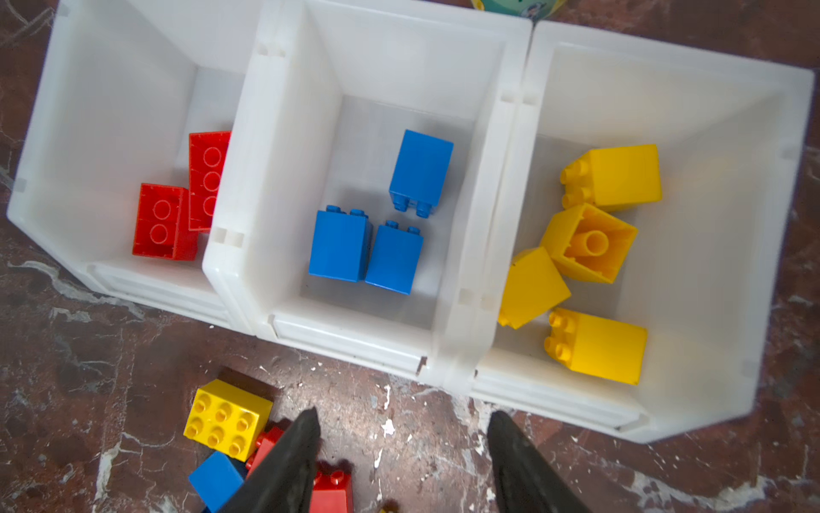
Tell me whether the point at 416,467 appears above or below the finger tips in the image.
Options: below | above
below
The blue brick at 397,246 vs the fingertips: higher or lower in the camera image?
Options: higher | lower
higher
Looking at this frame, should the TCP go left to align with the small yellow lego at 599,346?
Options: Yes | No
No
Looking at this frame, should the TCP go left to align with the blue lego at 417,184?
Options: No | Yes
No
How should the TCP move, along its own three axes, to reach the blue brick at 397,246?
0.0 cm right, 0.7 cm up, 11.4 cm forward
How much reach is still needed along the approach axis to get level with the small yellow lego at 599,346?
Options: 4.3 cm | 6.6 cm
6.6 cm
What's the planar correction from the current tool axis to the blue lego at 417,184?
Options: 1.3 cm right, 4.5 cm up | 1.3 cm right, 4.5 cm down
1.3 cm right, 4.5 cm up
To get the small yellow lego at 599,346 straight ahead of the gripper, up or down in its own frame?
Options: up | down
down
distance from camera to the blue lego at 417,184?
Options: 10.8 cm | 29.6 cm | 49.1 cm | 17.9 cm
17.9 cm
